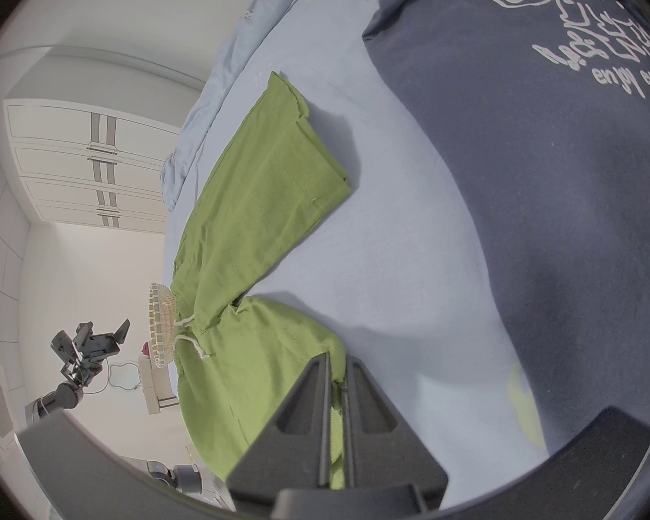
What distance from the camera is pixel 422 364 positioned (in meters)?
0.074

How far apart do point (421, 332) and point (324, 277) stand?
0.060m

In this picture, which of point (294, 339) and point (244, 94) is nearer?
point (294, 339)

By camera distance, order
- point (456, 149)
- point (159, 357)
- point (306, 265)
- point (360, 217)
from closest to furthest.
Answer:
1. point (456, 149)
2. point (360, 217)
3. point (306, 265)
4. point (159, 357)

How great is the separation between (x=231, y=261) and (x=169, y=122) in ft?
4.452

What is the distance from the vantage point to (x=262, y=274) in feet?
0.505

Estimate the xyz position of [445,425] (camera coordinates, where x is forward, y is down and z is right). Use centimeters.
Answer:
(6.2, 7.2, 5.2)

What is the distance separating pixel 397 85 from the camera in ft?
0.287

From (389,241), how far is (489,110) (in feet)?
0.247

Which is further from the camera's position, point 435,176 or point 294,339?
point 294,339

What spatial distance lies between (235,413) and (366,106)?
0.313 meters

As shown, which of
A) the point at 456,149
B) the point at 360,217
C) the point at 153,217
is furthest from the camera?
the point at 153,217

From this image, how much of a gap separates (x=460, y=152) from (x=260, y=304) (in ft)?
0.472

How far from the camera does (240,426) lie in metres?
0.177

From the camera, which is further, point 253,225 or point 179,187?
point 179,187

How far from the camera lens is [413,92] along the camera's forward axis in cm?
8.0

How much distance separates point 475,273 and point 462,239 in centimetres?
1.4

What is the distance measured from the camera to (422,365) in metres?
0.074

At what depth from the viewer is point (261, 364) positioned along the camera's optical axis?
13.9 centimetres

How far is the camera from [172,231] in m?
0.744

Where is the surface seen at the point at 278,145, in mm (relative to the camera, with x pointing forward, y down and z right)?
(109, -69, -28)

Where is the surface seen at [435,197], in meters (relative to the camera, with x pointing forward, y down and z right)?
(0.075, -0.027, 0.047)

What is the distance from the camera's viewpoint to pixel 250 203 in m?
0.127
